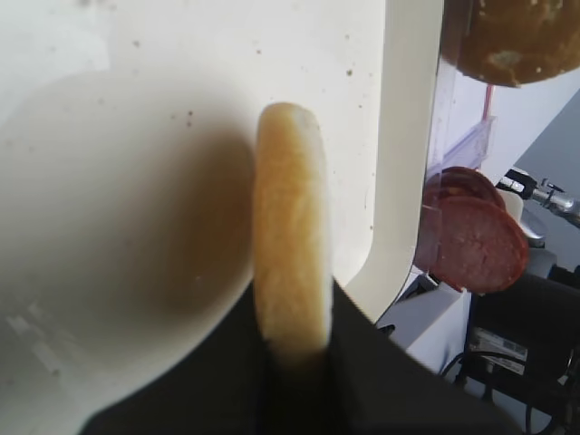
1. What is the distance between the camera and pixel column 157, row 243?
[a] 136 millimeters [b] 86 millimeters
a
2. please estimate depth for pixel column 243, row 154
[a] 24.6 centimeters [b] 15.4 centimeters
b
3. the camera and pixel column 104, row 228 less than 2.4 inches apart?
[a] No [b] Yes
a
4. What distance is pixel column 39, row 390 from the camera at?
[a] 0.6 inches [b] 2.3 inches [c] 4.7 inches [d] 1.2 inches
c
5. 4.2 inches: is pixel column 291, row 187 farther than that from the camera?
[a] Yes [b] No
b
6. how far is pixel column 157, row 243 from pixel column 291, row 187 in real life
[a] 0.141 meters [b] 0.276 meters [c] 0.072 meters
c
